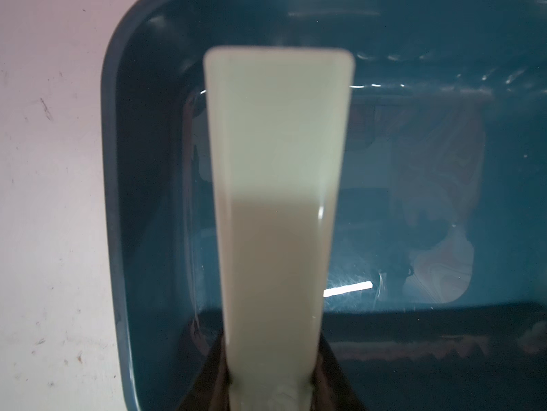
Q1. Between point (136, 162) and point (12, 236), which is nearer the lens?
A1. point (136, 162)

Q2. camera to point (121, 304) distance pls
(Unit: centimeters)
A2. ~12.4 centimeters

Q3. How far apart are point (121, 304) and point (136, 162) in real space, point to point (centimeters)?
A3. ~7.5 centimeters

Q4. Judge whether point (45, 145) lies more than 8.6 centimeters away from the camera. (yes/no)
A4. yes

Q5. Does point (440, 48) sit beyond the 8 centimeters mark from the camera? (yes/no)
A5. yes

